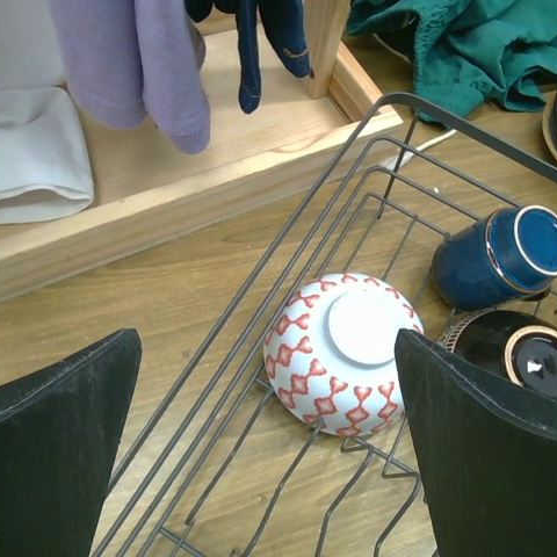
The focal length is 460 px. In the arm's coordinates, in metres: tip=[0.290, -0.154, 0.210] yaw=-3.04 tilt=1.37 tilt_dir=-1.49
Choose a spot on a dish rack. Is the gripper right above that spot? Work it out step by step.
Dish rack: at (238, 478)
Going straight down, the gripper lands at: (247, 431)
Error right in the image: about -0.004 m
Error up in the image: about -0.025 m
Image right, in the arm's axes = (cos(yaw), sin(yaw)) = (cos(-3.04), sin(-3.04)) = (-0.995, -0.101)
Image up, in the arm's axes = (-sin(yaw), cos(yaw)) = (0.101, -0.995)
Move = error right * image right + error up * image up = -0.004 * (-0.995, -0.101) + (-0.025) * (0.101, -0.995) = (0.001, 0.025) m
New position = tip + move = (0.290, -0.154) + (0.001, 0.025) = (0.291, -0.129) m
Length of the move = sqrt(0.001^2 + 0.025^2) = 0.025 m
Lined up (within 0.02 m)? 0.025 >= 0.02, so no
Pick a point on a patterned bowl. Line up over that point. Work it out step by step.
Patterned bowl: at (327, 351)
Going straight down, the gripper lands at: (247, 431)
Error right in the image: about 0.045 m
Error up in the image: about 0.041 m
Image right, in the arm's axes = (cos(yaw), sin(yaw)) = (cos(-3.04), sin(-3.04)) = (-0.995, -0.101)
Image up, in the arm's axes = (-sin(yaw), cos(yaw)) = (0.101, -0.995)
Move = error right * image right + error up * image up = 0.045 * (-0.995, -0.101) + 0.041 * (0.101, -0.995) = (-0.041, -0.045) m
New position = tip + move = (0.290, -0.154) + (-0.041, -0.045) = (0.249, -0.199) m
Length of the move = sqrt((-0.041)^2 + (-0.045)^2) = 0.061 m
Lined up before moving (within 0.02 m)? 0.061 >= 0.02, so no
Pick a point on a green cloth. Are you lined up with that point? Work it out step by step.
Green cloth: at (480, 51)
Going straight down, the gripper lands at: (247, 431)
Error right in the image: about 0.216 m
Error up in the image: about 0.366 m
Image right, in the arm's axes = (cos(yaw), sin(yaw)) = (cos(-3.04), sin(-3.04)) = (-0.995, -0.101)
Image up, in the arm's axes = (-sin(yaw), cos(yaw)) = (0.101, -0.995)
Move = error right * image right + error up * image up = 0.216 * (-0.995, -0.101) + 0.366 * (0.101, -0.995) = (-0.178, -0.386) m
New position = tip + move = (0.290, -0.154) + (-0.178, -0.386) = (0.112, -0.540) m
Length of the move = sqrt((-0.178)^2 + (-0.386)^2) = 0.425 m
Lined up (within 0.02 m)? 0.425 >= 0.02, so no
